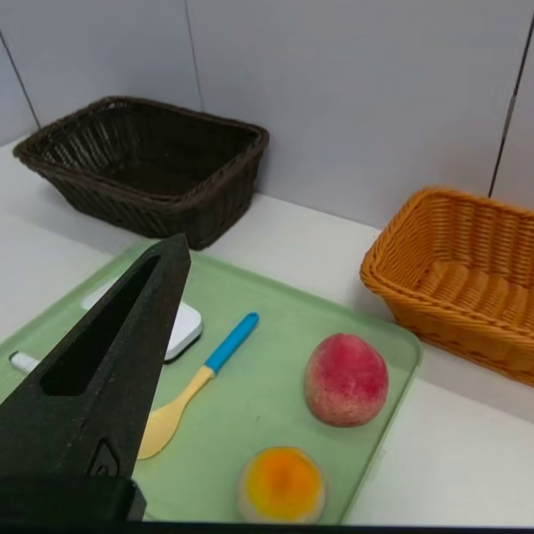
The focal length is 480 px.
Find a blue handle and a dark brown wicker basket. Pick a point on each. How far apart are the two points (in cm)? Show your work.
Blue handle: pixel (226, 349), depth ≈ 46.6 cm
Dark brown wicker basket: pixel (147, 162), depth ≈ 74.2 cm
Gap in the image plane ≈ 30.5 cm
Depth gap = 74.2 − 46.6 = 27.6 cm
Straight-line distance = √(gap in the image plane² + depth gap²) = √(30.5² + 27.6²) = 41.1 cm
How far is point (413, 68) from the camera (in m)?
0.501
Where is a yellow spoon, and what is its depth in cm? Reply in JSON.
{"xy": [167, 416], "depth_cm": 42.2}
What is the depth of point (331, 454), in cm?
40.1
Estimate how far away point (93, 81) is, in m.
0.736
